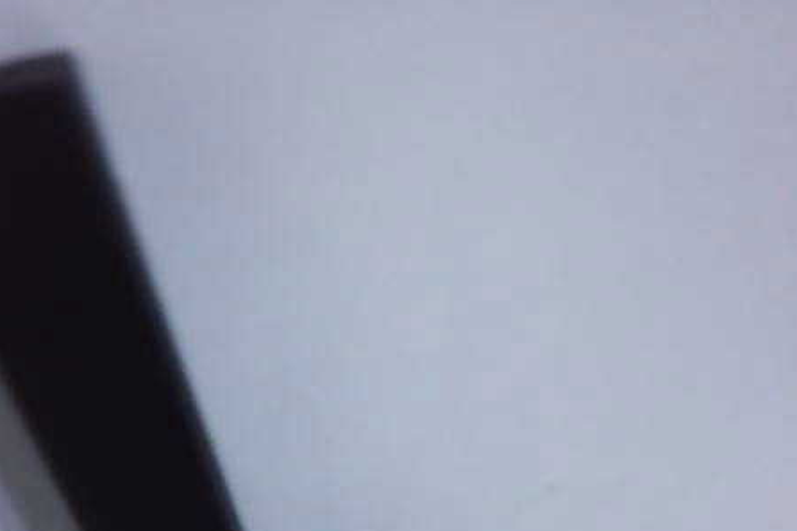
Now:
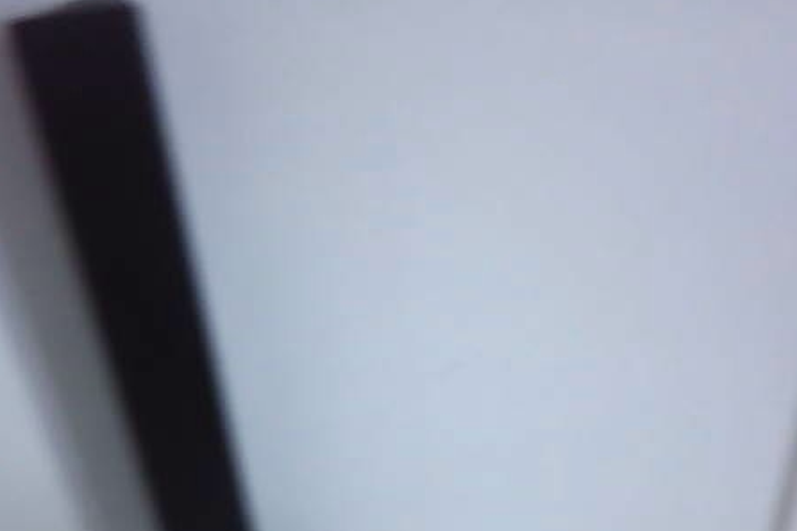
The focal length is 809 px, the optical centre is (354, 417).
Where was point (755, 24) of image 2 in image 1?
out of view
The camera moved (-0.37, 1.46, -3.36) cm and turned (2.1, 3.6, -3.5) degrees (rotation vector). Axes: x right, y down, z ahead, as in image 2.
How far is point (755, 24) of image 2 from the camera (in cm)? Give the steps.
Same point in image 1: out of view, so can't triangulate
Depth ≈ 9.9 cm
